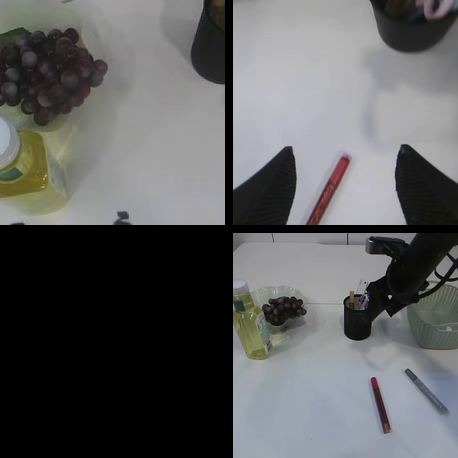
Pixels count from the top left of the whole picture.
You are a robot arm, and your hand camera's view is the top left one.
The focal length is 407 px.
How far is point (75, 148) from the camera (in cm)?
49.9
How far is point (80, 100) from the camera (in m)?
0.436
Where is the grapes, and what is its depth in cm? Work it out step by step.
Pixel: (36, 78)
Edge pixels: (16, 107), (72, 28)
Size in the image = √((72 − 16)² + (107 − 28)²) = 97 px
Physical size ≈ 11.4 cm
Distance = focal length × physical size / size in the image = 407 × 11.4 / 97 = 47.8 cm
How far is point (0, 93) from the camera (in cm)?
47.0
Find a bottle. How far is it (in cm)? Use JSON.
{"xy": [12, 162], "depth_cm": 31.6}
